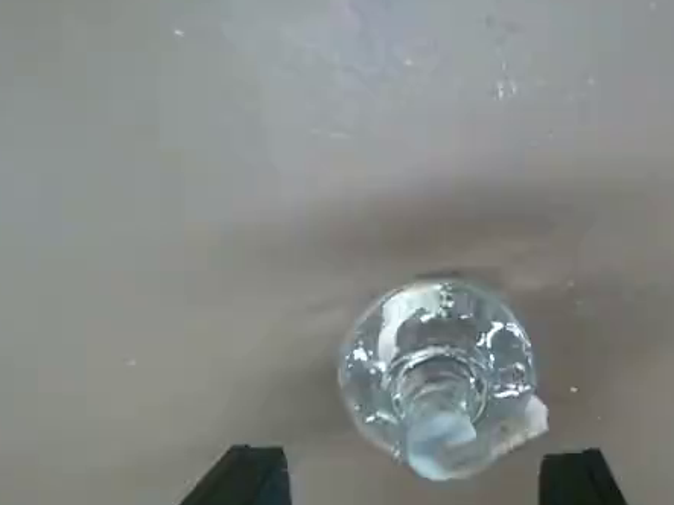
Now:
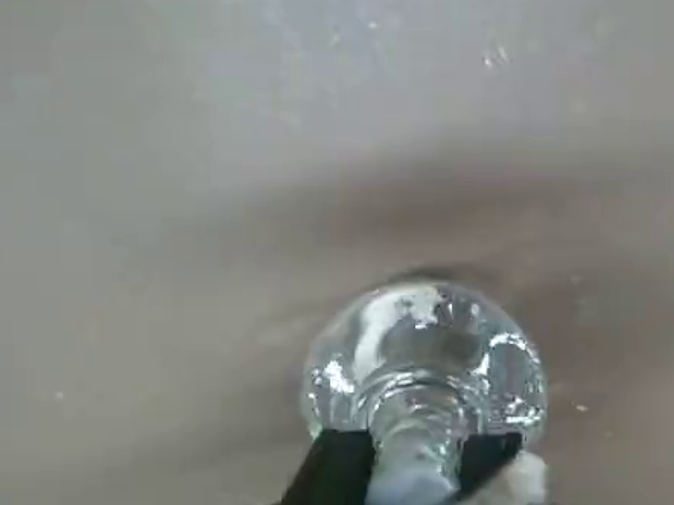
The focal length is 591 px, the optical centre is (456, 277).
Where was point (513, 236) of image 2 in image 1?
[518, 243]
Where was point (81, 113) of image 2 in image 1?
[164, 129]
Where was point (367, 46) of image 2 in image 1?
[402, 82]
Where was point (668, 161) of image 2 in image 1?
[651, 185]
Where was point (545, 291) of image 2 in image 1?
[544, 291]
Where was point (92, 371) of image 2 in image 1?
[156, 347]
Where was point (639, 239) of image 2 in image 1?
[625, 249]
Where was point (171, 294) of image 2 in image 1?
[227, 283]
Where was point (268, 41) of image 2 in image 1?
[321, 76]
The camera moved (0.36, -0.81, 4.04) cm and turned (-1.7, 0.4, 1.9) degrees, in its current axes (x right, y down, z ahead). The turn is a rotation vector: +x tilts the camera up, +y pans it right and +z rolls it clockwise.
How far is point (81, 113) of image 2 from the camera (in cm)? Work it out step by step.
Match in image 1: (164, 129)
Lens distortion: small
Corrected for the turn = (164, 129) rotated by (1.7, -0.4, -1.9) degrees = (151, 120)
Parallax in x = 151 - 81 = 70 px
Pixels from centre = 151 - 456 = -305 px
Depth = (focal length * move right - pixels from centre * move ahead) / parallax = (591 * 0.36 - (-305) * 4.04) / 70 = (212.76 - (-1232.2)) / 70 = 1444.96 / 70 = 20.6 cm
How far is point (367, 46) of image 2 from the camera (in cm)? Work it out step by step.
Match in image 1: (402, 82)
Lens distortion: small
Corrected for the turn = (402, 82) rotated by (1.7, -0.4, -1.9) degrees = (390, 64)
Parallax in x = 390 - 367 = 23 px
Pixels from centre = 390 - 456 = -66 px
Depth = (focal length * move right - pixels from centre * move ahead) / parallax = (591 * 0.36 - (-66) * 4.04) / 23 = (212.76 - (-266.64)) / 23 = 479.4 / 23 = 20.8 cm
